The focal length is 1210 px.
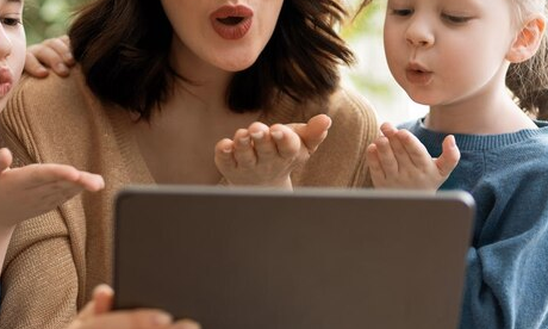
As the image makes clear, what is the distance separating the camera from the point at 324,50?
5.19 ft

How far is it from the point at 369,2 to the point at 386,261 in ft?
2.44

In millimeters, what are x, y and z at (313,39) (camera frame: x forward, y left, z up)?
(1583, -52, 163)

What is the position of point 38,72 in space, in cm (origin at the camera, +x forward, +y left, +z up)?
(152, 30, 12)

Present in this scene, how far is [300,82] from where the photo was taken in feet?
5.13

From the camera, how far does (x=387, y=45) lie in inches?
55.2

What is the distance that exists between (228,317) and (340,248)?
11 centimetres

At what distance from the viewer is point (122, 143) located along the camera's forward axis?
1497 mm

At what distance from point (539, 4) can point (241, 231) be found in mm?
643

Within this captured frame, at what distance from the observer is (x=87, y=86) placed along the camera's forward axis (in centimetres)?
152

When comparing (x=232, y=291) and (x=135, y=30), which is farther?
(x=135, y=30)

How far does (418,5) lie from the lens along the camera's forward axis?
139 cm

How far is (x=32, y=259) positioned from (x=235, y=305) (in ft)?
1.49

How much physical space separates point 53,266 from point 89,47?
308mm

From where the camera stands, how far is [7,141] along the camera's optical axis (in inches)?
57.1

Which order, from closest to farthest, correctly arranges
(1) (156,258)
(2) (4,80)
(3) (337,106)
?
(1) (156,258) < (2) (4,80) < (3) (337,106)

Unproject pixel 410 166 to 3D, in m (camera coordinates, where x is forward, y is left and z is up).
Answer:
(1.23, -0.14, 0.00)

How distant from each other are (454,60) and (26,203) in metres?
0.51

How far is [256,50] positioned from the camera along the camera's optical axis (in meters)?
1.45

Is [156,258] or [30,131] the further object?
[30,131]

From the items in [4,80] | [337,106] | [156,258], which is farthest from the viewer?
[337,106]

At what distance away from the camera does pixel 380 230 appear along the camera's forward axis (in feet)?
3.14
